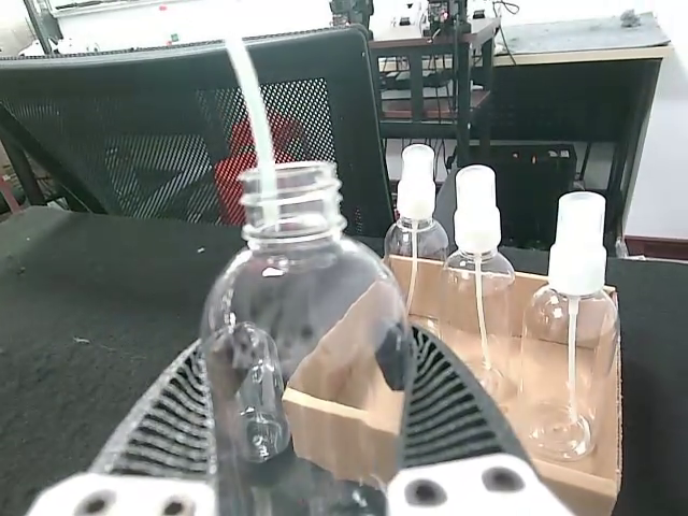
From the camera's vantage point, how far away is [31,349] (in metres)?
0.375

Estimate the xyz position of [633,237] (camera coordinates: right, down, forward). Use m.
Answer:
(1.009, -0.057, 1.673)

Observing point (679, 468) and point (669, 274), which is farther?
point (669, 274)

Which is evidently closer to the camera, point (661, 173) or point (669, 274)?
point (669, 274)

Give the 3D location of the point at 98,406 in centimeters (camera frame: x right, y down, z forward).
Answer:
(-15.5, 9.9, 31.8)

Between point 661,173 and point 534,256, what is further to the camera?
point 661,173

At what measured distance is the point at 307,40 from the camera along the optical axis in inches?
16.69

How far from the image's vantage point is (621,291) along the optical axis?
1.172 ft

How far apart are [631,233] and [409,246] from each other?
65.09 inches

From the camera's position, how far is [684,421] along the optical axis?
265 millimetres

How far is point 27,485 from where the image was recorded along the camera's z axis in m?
0.274

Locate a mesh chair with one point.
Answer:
(162, 119)

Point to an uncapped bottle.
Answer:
[302, 291]

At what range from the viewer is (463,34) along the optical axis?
43.88 inches

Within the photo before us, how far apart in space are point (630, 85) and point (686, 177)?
32.9cm

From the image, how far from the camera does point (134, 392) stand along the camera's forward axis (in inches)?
12.75

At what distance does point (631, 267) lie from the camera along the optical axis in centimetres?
37.9

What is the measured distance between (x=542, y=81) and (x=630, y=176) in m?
0.419

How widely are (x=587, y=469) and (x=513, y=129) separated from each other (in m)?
1.610
